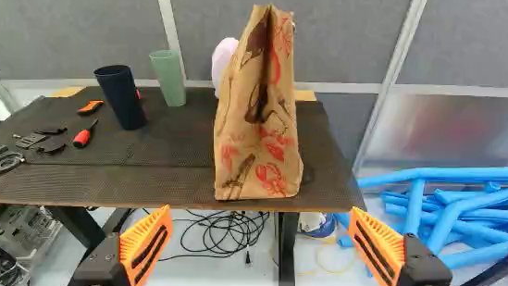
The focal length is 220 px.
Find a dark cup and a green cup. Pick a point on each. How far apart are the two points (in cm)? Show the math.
Dark cup: pixel (120, 98), depth ~ 60.4 cm
Green cup: pixel (168, 76), depth ~ 70.8 cm
Offset in the image plane ~ 13.7 cm
Depth offset = 70.8 - 60.4 = 10.4 cm
Distance = sqrt(offset in the image plane**2 + depth offset**2) = sqrt(13.7**2 + 10.4**2) = 17.2 cm
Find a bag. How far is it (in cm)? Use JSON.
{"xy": [257, 121], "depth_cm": 36.7}
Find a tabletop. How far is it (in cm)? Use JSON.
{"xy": [68, 172], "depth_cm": 52.5}
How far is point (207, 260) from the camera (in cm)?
103.2
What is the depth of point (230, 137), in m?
0.368
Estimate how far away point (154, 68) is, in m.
0.700
